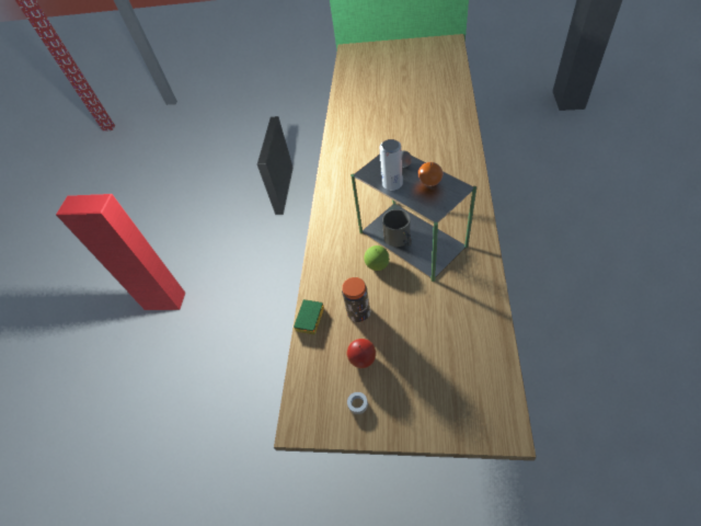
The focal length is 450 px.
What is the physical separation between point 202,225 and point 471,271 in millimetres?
1927

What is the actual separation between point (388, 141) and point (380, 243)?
1.245ft

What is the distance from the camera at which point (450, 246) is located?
1371 mm

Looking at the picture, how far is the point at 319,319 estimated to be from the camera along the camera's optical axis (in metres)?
1.26

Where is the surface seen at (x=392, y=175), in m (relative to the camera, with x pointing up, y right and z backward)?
(0.225, 0.109, -1.154)

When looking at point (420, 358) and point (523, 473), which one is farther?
point (523, 473)

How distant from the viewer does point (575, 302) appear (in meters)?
2.13

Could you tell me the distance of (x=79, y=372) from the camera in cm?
222.5

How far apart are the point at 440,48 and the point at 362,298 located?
1468 millimetres

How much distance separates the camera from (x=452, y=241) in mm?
1380

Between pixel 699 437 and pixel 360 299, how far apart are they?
1547 millimetres

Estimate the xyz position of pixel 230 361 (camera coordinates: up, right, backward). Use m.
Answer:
(-0.474, -0.580, -2.163)

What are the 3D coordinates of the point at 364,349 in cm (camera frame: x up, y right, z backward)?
(-21.7, 3.5, -112.9)

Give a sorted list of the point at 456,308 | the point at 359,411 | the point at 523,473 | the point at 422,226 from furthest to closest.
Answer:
the point at 523,473 > the point at 422,226 > the point at 456,308 > the point at 359,411

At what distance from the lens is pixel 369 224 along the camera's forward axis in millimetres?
1464

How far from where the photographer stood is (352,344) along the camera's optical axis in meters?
1.15

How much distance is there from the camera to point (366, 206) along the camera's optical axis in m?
1.52

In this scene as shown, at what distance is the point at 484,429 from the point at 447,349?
8.51 inches

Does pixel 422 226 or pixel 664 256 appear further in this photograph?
pixel 664 256

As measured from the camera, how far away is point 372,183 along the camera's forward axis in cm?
122.6

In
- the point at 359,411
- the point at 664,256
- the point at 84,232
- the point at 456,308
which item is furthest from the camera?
the point at 664,256

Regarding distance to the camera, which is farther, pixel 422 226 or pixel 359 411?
pixel 422 226

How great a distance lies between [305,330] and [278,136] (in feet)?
5.61
